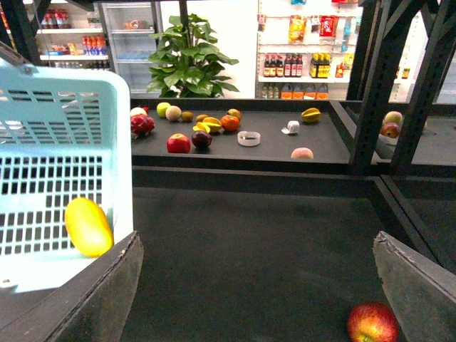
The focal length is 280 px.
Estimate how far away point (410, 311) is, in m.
0.081
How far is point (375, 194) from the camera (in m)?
0.813
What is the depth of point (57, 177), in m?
0.500
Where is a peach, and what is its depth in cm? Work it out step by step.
Pixel: (301, 154)
Endpoints: (291, 153), (313, 153)
Apparent size = 313 - 291 = 22 px
Physical size ≈ 7.6 cm
Depth = focal length · physical size / apparent size = 280 · 7.6 / 22 = 96.7 cm
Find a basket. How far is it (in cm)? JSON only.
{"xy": [72, 179], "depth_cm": 48.9}
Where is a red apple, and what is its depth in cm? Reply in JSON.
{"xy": [372, 323], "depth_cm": 46.2}
